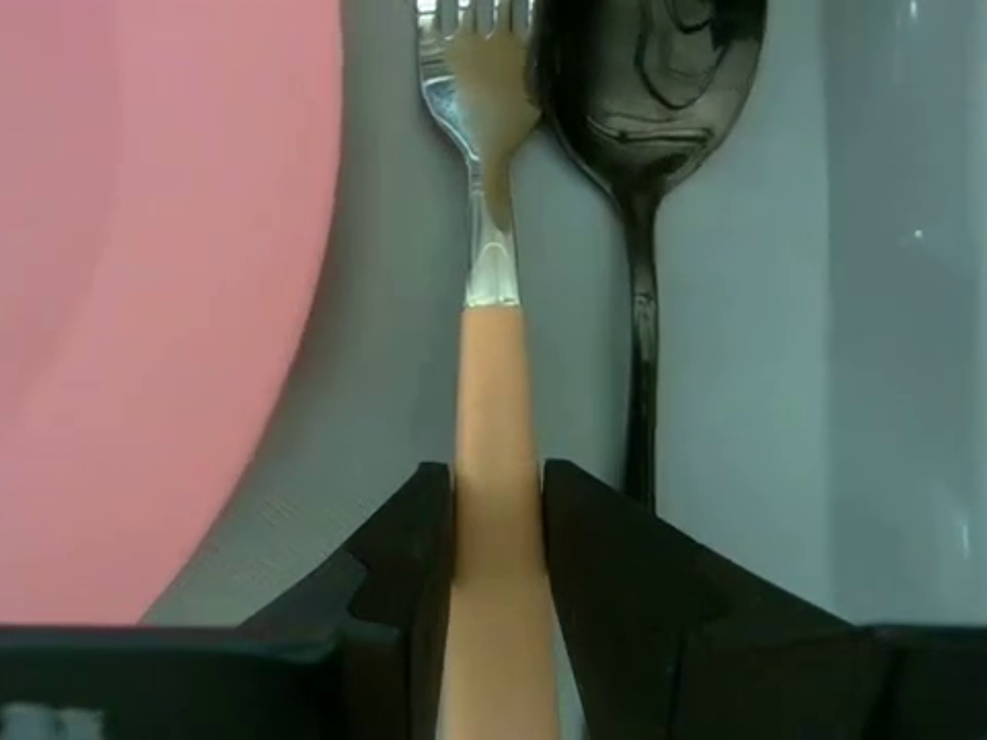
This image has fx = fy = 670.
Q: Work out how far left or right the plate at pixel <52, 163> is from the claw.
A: left by 0.073 metres
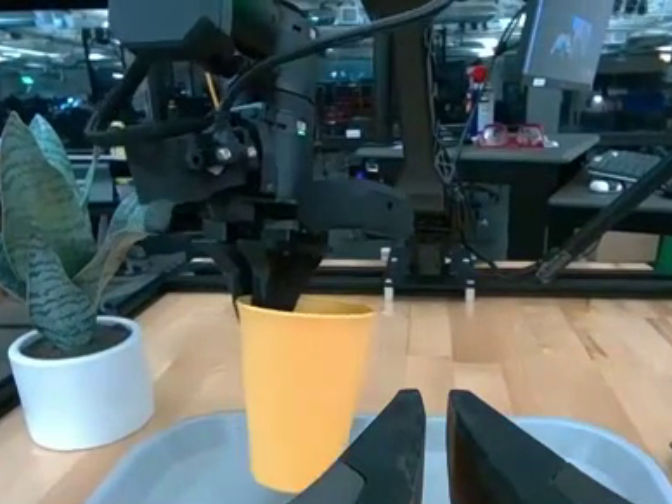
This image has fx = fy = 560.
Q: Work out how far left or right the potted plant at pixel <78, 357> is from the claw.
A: left by 0.249 metres
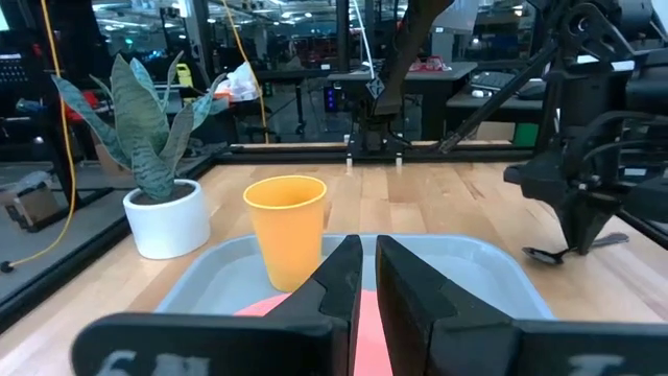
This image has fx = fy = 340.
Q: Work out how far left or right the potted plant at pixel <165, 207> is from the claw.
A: left by 0.220 metres
